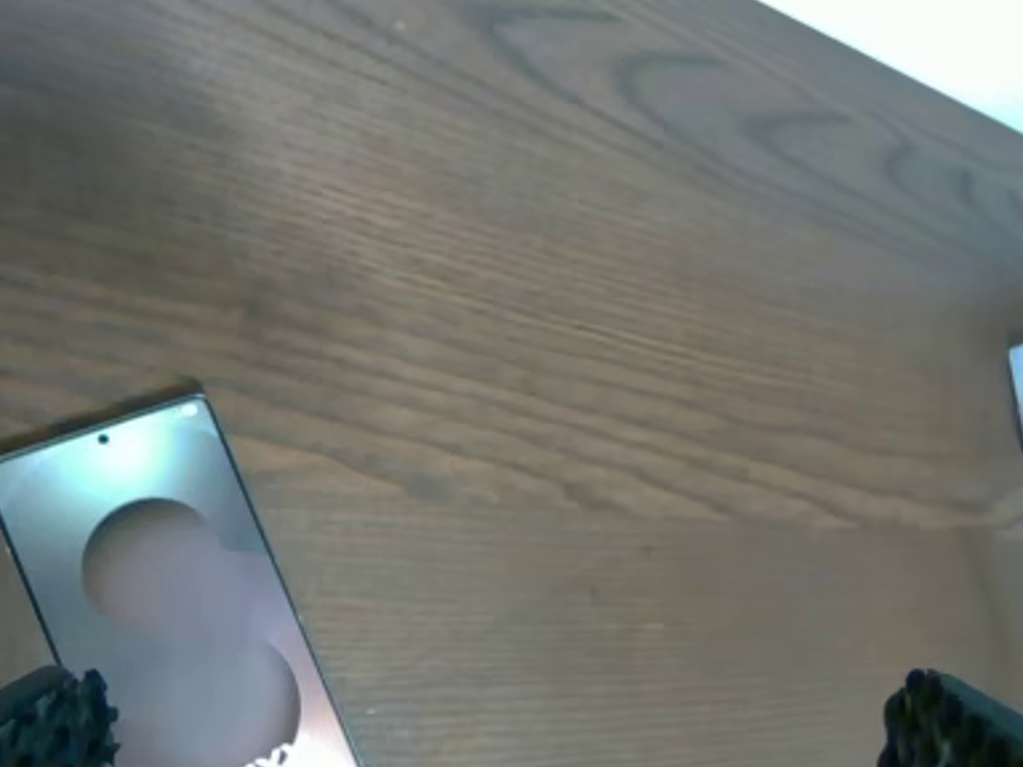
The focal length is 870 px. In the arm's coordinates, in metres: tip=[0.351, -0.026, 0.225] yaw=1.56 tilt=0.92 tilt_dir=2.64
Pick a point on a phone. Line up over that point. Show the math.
Phone: pixel (134, 533)
Spot straight below the gripper: (130, 703)
Error right in the picture ≈ -0.007 m
Error up in the picture ≈ 0.054 m
Picture right, in the arm's axes = (cos(yaw), sin(yaw)) = (cos(1.56), sin(1.56)) = (0.011, 1.000)
Picture up, in the arm's axes = (-sin(yaw), cos(yaw)) = (-1.000, 0.011)
Move = error right × picture right + error up × picture up = -0.007 × (0.011, 1.000) + 0.054 × (-1.000, 0.011) = (-0.054, -0.006) m
Target = tip + move = (0.351, -0.026) + (-0.054, -0.006) = (0.297, -0.032) m
Distance to move = √((-0.054)² + (-0.006)²) = 0.054 m
Lined up before the move (within 0.02 m)? 0.054 ≥ 0.02, so no
